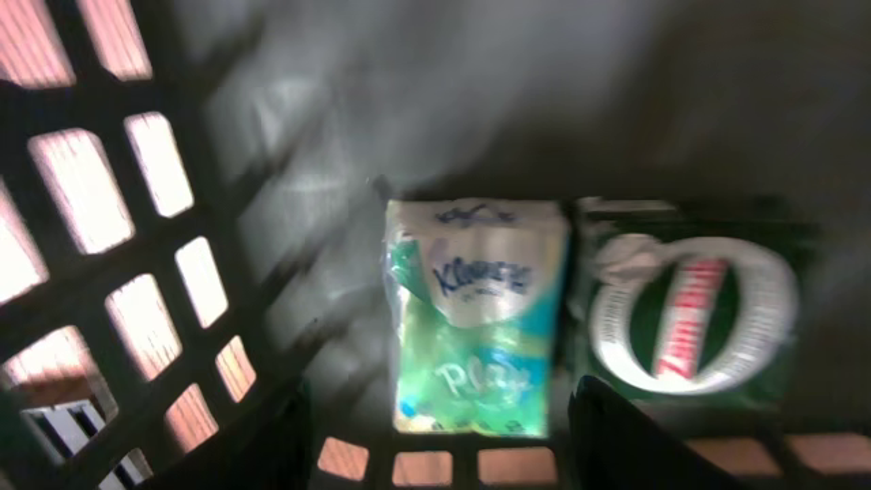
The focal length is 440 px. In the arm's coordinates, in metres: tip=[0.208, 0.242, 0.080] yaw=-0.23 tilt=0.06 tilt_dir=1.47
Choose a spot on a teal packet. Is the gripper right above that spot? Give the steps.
Teal packet: pixel (477, 249)
Where the gripper would land: (436, 318)
Error right in the picture ≈ 0.011 m
Error up in the picture ≈ 0.020 m
Picture right, in the arm's axes = (cos(yaw), sin(yaw)) = (cos(-0.23), sin(-0.23)) = (0.974, -0.228)
Picture up, in the arm's axes = (-sin(yaw), cos(yaw)) = (0.228, 0.974)
Move = error right · picture right + error up · picture up = 0.011 · (0.974, -0.228) + 0.020 · (0.228, 0.974) = (0.015, 0.017) m
Target = tip + move = (0.208, 0.242) + (0.015, 0.017) = (0.223, 0.259) m
Distance to move = √(0.015² + 0.017²) = 0.023 m
Lined up (within 0.02 m)? 0.023 ≥ 0.02, so no
